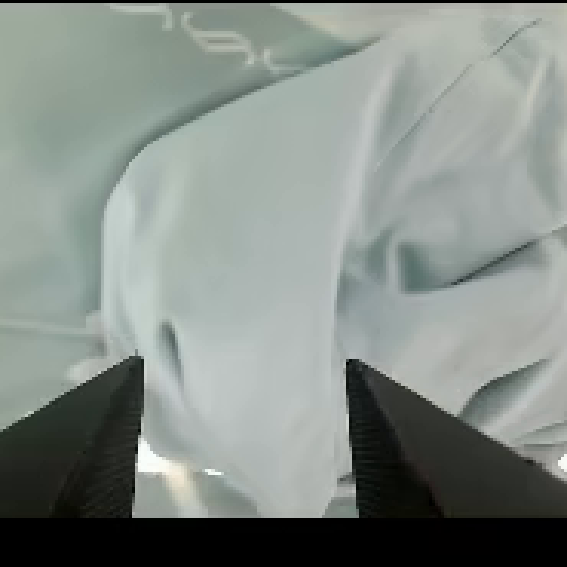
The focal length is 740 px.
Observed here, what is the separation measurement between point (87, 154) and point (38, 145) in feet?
0.056

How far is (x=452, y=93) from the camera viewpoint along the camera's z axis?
0.332 metres

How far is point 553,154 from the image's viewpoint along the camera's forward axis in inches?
14.88

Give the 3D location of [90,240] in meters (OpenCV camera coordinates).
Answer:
(-0.069, -0.015, 0.262)

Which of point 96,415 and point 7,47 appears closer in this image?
point 96,415

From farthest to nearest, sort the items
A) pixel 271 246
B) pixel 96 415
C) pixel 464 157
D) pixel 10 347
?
pixel 464 157 > pixel 271 246 > pixel 10 347 > pixel 96 415

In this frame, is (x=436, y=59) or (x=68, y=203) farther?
(x=436, y=59)

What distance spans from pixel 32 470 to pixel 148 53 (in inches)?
7.89

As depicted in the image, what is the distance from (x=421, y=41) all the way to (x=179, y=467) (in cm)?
21.2

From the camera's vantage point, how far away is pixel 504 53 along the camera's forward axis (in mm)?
340

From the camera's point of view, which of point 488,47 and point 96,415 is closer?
point 96,415

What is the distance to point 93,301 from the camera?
10.69 inches

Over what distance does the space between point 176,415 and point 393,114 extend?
0.522ft

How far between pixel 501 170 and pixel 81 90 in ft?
0.704

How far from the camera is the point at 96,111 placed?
0.811ft

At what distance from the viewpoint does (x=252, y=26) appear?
0.267 m

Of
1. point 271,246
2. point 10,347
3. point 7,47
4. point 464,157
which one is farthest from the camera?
point 464,157

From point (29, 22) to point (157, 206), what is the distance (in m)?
0.077

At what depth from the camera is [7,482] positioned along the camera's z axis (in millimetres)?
74

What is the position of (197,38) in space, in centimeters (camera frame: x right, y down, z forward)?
(-3.0, -8.7, 25.8)

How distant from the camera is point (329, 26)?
28.4 cm

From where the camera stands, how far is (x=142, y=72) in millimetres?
251

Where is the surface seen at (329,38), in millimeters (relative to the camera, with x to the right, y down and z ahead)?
(18, -96, 286)
